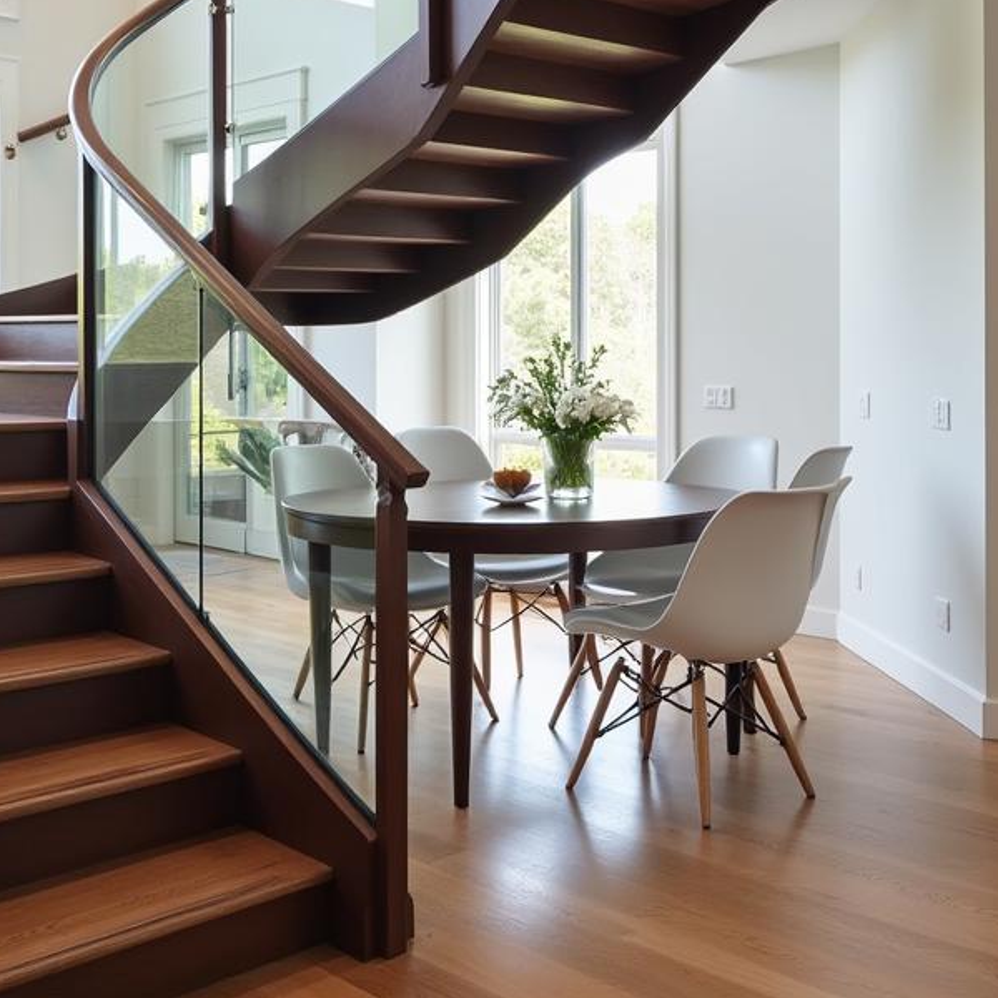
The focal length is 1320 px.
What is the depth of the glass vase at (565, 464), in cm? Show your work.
Edges: (567, 434), (567, 504)
Real size ≈ 21.8 cm
Size in pixels = 504 - 434 = 70 px
Distance = focal length * real size / size in pixels = 1320 * 21.8 / 70 = 411.1 cm
